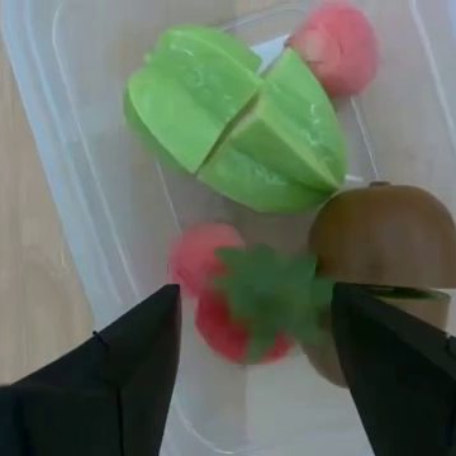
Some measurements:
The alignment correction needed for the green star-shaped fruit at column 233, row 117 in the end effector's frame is 0.5 cm to the left and 4.5 cm up.
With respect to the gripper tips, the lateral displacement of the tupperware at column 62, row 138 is 7.3 cm to the left.
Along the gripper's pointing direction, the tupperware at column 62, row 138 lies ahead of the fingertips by 7.5 cm.
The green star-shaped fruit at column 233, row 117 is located 5.2 cm from the end effector's fingertips.
